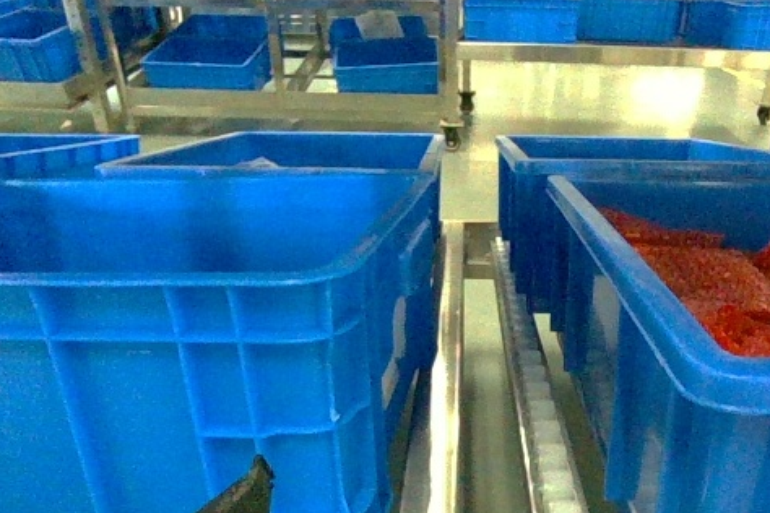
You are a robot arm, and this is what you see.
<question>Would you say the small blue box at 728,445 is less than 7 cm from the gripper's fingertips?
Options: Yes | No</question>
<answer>No</answer>
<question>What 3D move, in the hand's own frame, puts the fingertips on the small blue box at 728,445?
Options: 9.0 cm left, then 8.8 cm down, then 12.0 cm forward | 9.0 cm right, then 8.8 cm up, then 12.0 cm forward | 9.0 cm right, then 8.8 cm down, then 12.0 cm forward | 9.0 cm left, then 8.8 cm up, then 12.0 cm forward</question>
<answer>9.0 cm right, then 8.8 cm down, then 12.0 cm forward</answer>
